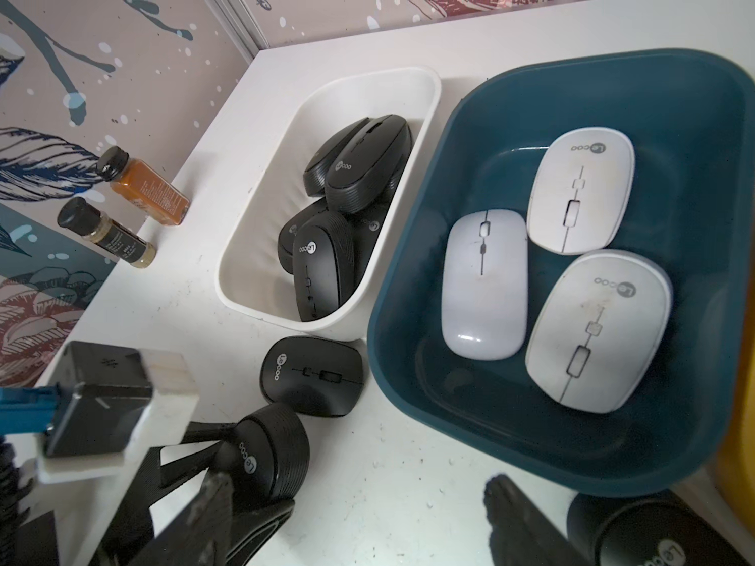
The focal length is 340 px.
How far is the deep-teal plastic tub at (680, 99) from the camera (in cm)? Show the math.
Actual size ≈ 24.3 cm
Opposite edges: (536, 473), (591, 57)
Apparent size = sqrt((591 - 536)^2 + (473 - 57)^2) = 420 px
Depth = focal length * actual size / apparent size = 340 * 24.3 / 420 = 19.7 cm
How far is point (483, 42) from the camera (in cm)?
37.6
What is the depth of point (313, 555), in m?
0.239
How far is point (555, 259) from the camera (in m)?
0.243
